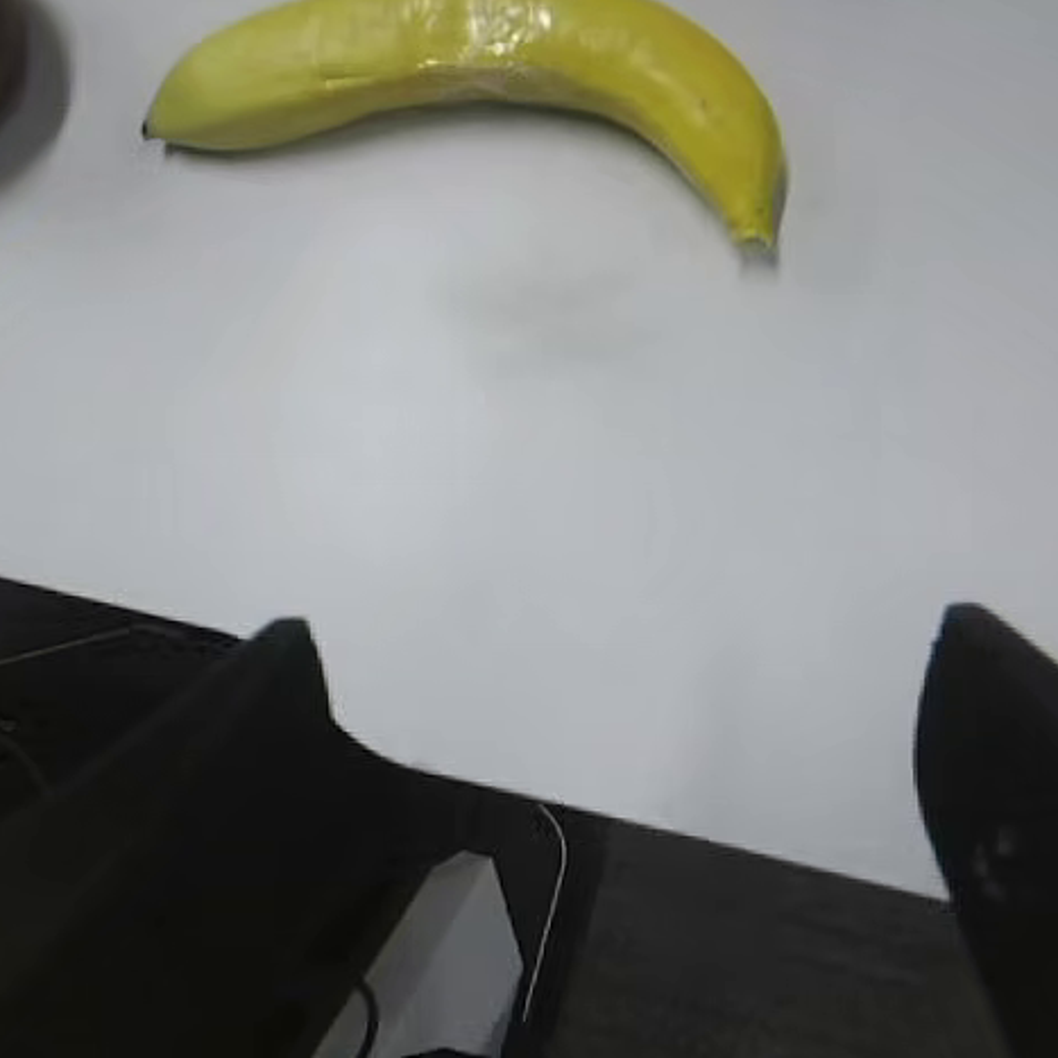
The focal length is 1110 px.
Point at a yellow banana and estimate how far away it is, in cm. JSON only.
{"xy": [481, 64], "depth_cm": 29.2}
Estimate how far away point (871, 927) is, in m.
0.980
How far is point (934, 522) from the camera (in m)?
0.307
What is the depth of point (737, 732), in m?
0.301
